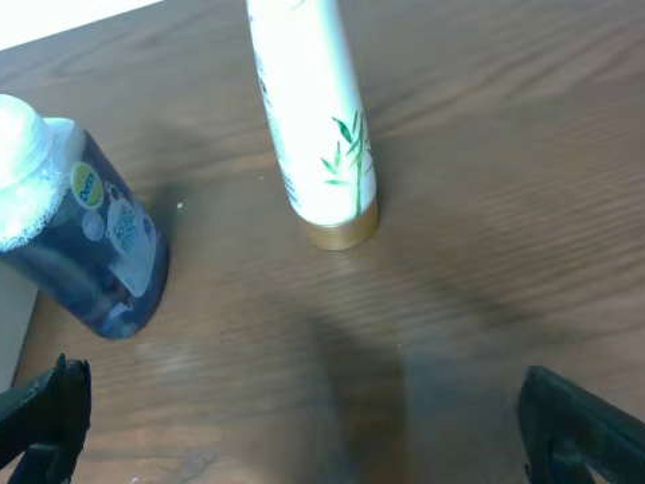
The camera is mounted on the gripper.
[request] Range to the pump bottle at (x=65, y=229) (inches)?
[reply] It's 7.4 in away.
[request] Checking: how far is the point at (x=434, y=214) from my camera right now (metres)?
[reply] The depth is 0.257 m.
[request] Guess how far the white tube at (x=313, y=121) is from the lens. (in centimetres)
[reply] That's 18.3 cm.
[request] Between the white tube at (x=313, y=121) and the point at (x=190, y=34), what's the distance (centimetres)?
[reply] Around 34.5 cm.
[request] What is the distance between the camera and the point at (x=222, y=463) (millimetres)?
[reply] Roughly 196 mm from the viewpoint.
